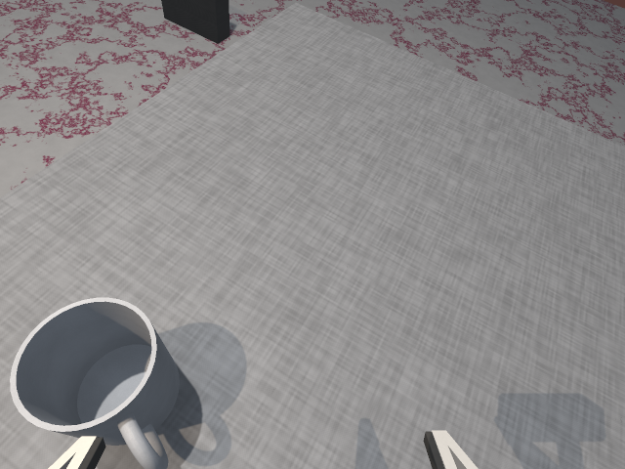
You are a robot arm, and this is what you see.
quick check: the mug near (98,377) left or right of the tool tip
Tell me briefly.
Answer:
The mug near (98,377)? left.
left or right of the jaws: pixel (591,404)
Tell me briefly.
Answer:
Right, that's it.
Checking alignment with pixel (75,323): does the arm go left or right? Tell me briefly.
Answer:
Left, no doubt.
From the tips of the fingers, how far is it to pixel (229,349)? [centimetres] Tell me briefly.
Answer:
Estimated at 24.5 centimeters.
